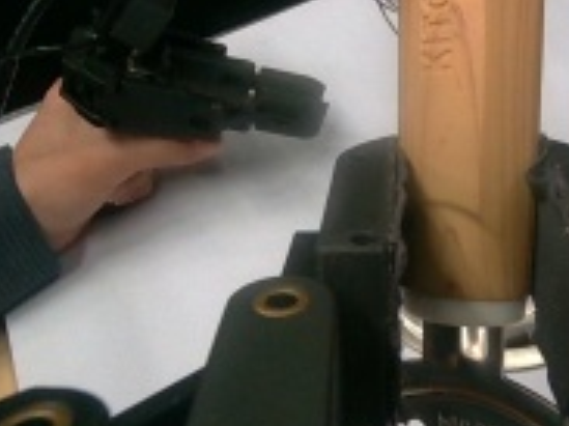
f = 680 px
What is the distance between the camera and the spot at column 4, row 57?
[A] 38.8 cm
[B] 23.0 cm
[A]

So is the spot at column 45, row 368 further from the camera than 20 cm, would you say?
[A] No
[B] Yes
[B]

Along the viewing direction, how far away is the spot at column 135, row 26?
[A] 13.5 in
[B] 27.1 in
[A]

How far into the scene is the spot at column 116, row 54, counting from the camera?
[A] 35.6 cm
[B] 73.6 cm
[A]

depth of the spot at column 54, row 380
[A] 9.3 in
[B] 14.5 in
[B]

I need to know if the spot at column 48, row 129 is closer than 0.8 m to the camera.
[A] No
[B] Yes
[B]

